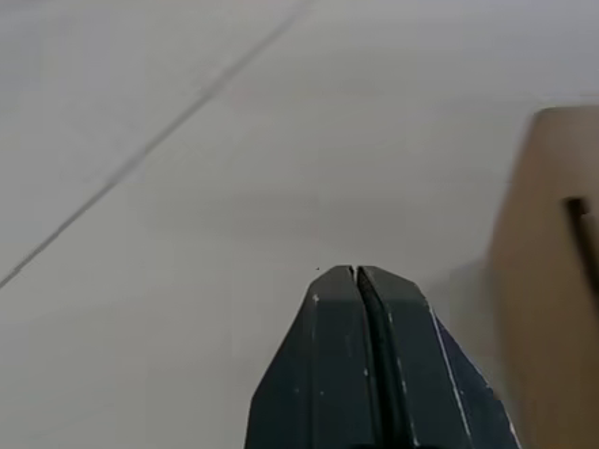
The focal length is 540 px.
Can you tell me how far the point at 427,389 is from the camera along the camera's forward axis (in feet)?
0.199

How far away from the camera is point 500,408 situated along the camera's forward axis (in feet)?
0.196

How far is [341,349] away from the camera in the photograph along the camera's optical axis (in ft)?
0.216

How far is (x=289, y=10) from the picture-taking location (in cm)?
32.0

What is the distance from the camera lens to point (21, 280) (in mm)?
207

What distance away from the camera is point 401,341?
0.067 meters

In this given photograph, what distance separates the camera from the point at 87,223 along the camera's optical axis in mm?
223

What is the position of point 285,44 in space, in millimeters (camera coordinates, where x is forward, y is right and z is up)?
(295, -7, 98)

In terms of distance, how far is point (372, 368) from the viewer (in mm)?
64

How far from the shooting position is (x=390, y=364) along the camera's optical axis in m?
0.064

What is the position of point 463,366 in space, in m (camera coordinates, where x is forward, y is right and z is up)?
(0.064, 0.020, -0.017)

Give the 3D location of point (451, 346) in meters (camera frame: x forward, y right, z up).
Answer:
(0.066, 0.019, -0.015)
